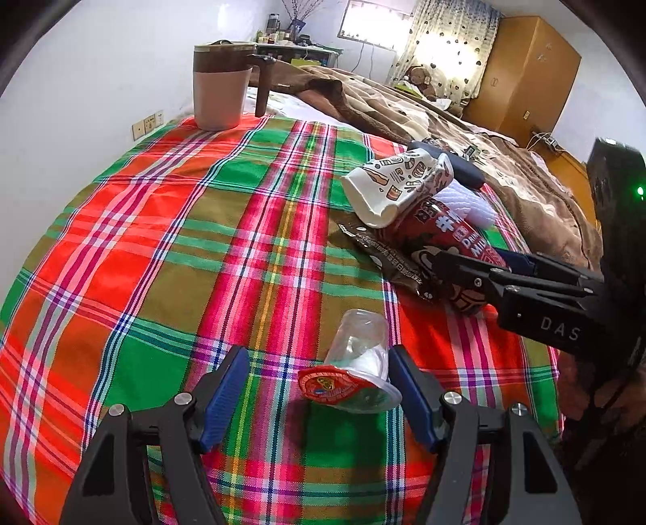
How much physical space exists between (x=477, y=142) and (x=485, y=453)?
1.484 meters

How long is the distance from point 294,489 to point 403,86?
8.641ft

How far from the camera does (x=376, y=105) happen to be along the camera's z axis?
28.58 inches

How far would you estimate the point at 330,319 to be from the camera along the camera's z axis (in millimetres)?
141

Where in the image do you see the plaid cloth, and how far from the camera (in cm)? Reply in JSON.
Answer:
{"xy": [162, 242], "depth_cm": 14.5}

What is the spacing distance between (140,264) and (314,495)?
0.545 feet

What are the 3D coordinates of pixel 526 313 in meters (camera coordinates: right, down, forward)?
(0.087, 0.013, 0.077)

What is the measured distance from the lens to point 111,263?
0.415 ft

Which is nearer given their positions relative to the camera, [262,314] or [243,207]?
[262,314]

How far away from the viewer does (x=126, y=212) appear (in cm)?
15.5

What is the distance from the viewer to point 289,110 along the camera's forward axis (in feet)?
1.699

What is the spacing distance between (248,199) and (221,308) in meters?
0.099

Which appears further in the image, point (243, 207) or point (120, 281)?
point (243, 207)

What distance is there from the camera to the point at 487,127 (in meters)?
1.460

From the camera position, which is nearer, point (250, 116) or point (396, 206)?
point (396, 206)

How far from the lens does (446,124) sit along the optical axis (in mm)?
1033

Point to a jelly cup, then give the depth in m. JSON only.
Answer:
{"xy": [355, 364], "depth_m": 0.090}

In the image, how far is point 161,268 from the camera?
135mm

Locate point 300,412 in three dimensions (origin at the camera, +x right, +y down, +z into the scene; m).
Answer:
(-0.009, 0.061, 0.107)
